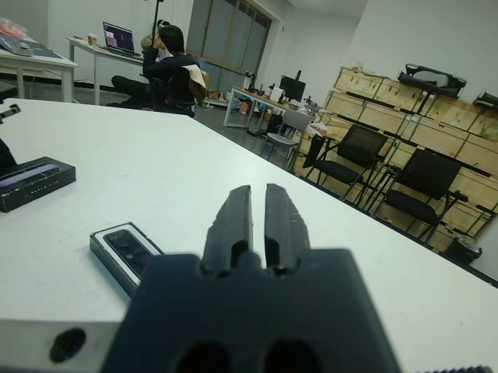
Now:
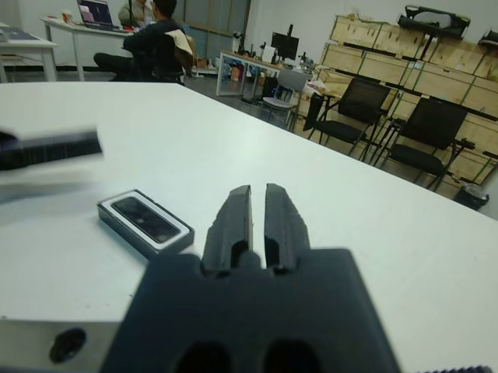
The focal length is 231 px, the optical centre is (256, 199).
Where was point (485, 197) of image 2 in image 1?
[478, 250]
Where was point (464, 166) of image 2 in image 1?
[457, 217]
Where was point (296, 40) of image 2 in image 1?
[303, 84]
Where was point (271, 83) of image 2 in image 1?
[276, 120]
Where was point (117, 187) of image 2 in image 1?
[113, 218]
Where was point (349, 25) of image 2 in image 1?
[353, 76]
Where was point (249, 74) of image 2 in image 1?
[256, 110]
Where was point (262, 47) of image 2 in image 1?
[271, 87]
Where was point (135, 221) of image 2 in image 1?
[125, 256]
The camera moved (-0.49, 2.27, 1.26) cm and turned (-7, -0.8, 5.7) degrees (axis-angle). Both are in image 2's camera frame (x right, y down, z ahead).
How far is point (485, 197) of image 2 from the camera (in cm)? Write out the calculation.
Match in image 1: (478, 250)
Lens distortion: small
Corrected for the turn = (478, 250) rotated by (7, 0.8, -5.7) degrees = (484, 199)
Disparity in y = 199 − 197 = 2 px, too small to triangulate
Estimated depth ≈ 176.5 cm
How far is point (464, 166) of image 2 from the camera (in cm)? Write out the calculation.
Match in image 1: (457, 217)
Lens distortion: small
Corrected for the turn = (457, 217) rotated by (7, 0.8, -5.7) degrees = (463, 168)
Disparity in y = 168 − 166 = 2 px, too small to triangulate
Estimated depth ≈ 196.4 cm
